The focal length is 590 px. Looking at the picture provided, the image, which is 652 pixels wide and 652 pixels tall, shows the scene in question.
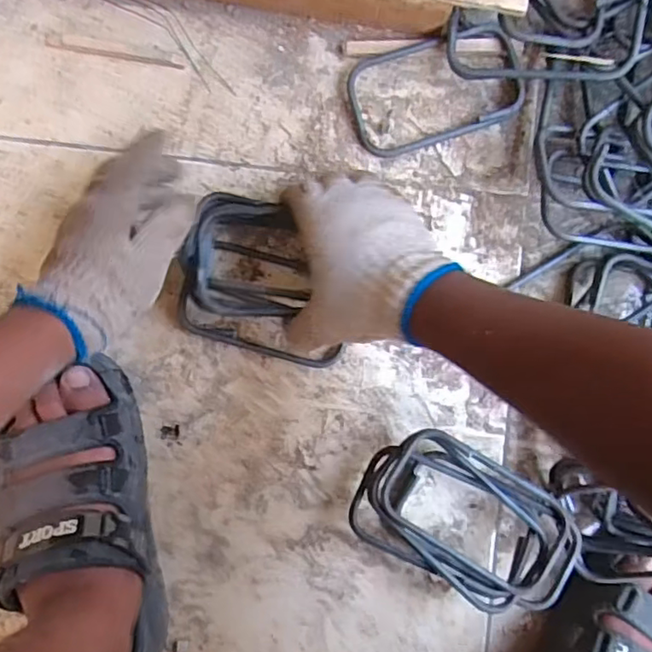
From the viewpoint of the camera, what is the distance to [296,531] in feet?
1.63

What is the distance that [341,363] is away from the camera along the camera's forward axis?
50.0 cm

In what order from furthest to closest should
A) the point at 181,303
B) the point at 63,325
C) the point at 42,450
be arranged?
the point at 181,303
the point at 42,450
the point at 63,325

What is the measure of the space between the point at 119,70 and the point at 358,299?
29.2 cm

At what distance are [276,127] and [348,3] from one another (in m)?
0.11

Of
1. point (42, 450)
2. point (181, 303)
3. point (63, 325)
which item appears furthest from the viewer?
point (181, 303)

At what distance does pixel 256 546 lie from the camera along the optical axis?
49.3 cm

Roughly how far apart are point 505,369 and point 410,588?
262mm

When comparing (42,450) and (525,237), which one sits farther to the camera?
(525,237)

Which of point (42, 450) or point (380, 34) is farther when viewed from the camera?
point (380, 34)

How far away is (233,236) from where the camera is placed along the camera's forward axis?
0.50 m

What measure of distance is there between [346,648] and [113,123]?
484mm

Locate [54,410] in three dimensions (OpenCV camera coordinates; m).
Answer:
(-0.208, 0.064, 0.450)

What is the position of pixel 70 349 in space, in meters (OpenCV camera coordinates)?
(-0.153, 0.014, 0.354)

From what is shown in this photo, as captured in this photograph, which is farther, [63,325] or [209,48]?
[209,48]

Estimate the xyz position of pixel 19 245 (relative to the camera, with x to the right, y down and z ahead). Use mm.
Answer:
(-255, -67, 490)

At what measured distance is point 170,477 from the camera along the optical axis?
0.49 meters

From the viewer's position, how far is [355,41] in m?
0.50

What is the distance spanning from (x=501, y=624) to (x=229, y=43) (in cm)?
54.5

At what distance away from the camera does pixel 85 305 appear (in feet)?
1.18

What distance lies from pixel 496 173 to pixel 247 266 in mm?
228

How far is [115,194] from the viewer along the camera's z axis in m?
0.39

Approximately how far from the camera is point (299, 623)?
1.633 ft
